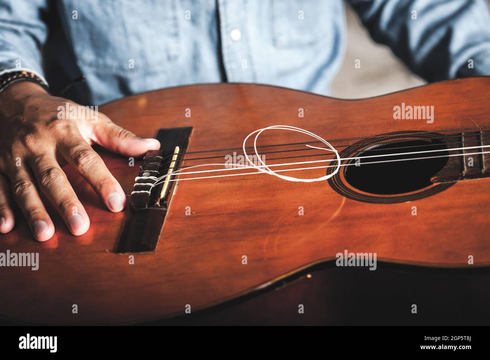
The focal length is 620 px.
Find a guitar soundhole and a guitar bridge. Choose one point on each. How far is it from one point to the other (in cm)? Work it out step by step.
Guitar soundhole: pixel (393, 167), depth ≈ 51.5 cm
Guitar bridge: pixel (153, 191), depth ≈ 48.3 cm
Gap in the image plane ≈ 19.6 cm
Depth gap = 51.5 − 48.3 = 3.2 cm
Total distance = √(gap in the image plane² + depth gap²) = √(19.6² + 3.2²) = 19.9 cm
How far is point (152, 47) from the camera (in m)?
0.64
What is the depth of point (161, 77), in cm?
66.2
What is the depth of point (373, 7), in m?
0.67
